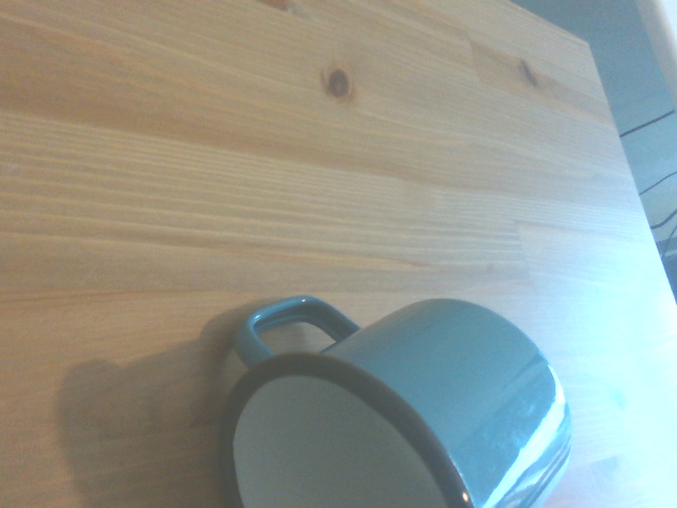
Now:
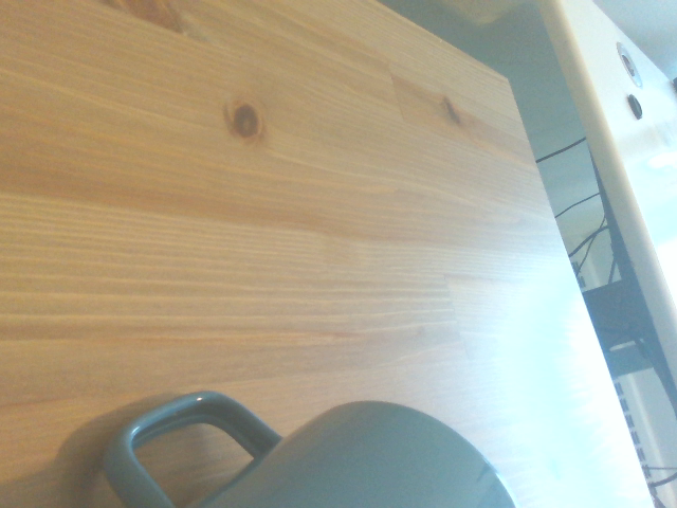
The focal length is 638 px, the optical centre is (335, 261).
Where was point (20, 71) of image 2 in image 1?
[166, 45]
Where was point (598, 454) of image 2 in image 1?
[664, 393]
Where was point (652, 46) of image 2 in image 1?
out of view
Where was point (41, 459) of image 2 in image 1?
[192, 331]
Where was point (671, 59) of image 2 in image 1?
out of view
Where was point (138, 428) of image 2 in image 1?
[258, 316]
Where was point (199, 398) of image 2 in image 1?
[303, 300]
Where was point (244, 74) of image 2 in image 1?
[337, 43]
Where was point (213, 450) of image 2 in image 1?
[313, 341]
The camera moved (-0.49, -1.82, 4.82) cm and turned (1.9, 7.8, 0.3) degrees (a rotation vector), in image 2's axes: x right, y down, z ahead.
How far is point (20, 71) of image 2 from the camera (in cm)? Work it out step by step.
In image 1: (166, 45)
Lens distortion: small
Without the rotation = (166, 45) rotated by (-1.9, -7.8, -0.3) degrees = (70, 60)
Disparity in x = 70 - 20 = 50 px
Pixels from centre = 70 - 335 = -265 px
Depth = (focal length * move right - pixels from centre * move ahead) / disparity = (638 * (-0.49) - (-265) * 4.82) / 50 = (-312.62 - (-1277.3)) / 50 = 964.68 / 50 = 19.3 cm
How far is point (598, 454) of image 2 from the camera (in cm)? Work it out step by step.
In image 1: (664, 393)
Lens distortion: small
Without the rotation = (664, 393) rotated by (-1.9, -7.8, -0.3) degrees = (563, 406)
Disparity in y = 406 - 454 = -48 px
Pixels from centre = 406 - 261 = 145 px
Depth = (focal length * move down - pixels from centre * move ahead) / disparity = (638 * (-1.82) - 145 * 4.82) / (-48) = (-1161.16 - 698.9) / (-48) = -1860.06 / (-48) = 38.8 cm
